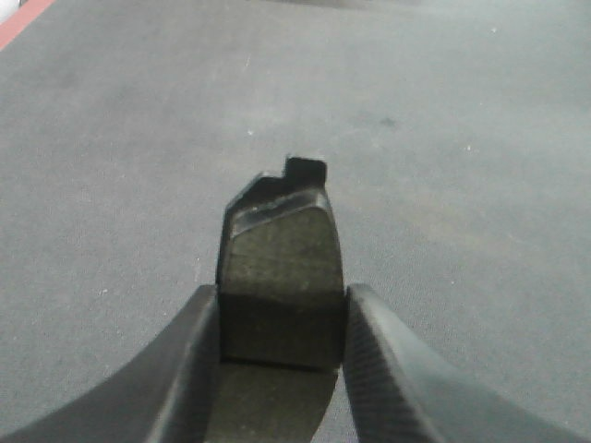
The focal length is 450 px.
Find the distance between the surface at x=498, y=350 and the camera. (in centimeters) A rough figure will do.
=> Somewhere near 38 cm.
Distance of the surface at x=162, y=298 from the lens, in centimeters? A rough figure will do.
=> Maybe 38 cm.
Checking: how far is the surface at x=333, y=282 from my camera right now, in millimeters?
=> I'd say 121 mm.
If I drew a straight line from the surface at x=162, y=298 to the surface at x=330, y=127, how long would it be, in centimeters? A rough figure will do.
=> It's about 31 cm.
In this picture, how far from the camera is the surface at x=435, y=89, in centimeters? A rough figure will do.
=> It's about 67 cm away.
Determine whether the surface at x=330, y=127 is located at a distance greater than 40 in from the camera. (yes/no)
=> No
